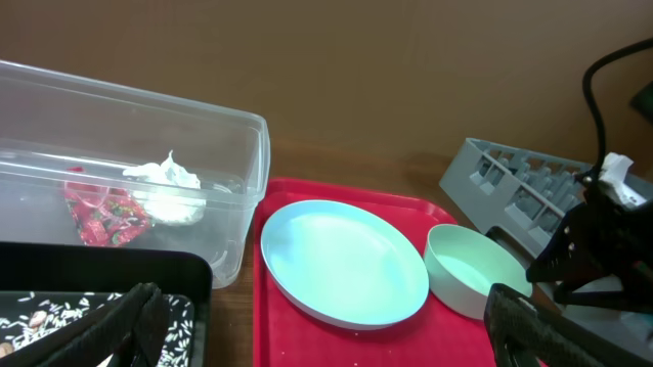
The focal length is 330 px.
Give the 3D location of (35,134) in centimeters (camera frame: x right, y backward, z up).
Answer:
(-32.3, -36.5, 5.5)

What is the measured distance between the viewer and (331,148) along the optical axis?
25.33 inches

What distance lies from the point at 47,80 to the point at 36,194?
0.619 ft

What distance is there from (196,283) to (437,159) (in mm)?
576

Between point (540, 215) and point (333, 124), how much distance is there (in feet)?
1.20

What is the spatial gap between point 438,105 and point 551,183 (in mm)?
276

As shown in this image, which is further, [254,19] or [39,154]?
[254,19]

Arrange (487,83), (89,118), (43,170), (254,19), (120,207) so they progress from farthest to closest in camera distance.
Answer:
(487,83) → (254,19) → (89,118) → (120,207) → (43,170)

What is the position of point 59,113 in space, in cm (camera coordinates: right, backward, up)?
(-29.1, -35.8, 7.6)

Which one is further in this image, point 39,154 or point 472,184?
point 472,184

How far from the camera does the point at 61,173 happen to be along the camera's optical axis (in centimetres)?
21.6

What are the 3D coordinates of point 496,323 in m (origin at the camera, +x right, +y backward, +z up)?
(0.046, -0.089, -0.038)

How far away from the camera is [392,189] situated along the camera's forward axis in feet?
1.87

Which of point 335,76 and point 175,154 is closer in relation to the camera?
point 175,154

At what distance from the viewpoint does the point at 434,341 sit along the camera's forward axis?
1.025 ft

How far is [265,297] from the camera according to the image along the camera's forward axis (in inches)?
11.87

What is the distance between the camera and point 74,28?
47.6cm

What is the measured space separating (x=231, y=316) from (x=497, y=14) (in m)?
0.63

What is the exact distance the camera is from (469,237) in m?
0.41

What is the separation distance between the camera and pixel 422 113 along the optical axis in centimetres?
64.8

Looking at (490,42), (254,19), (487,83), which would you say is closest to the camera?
(254,19)

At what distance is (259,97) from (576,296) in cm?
51.2

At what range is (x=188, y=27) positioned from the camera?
1.645 ft
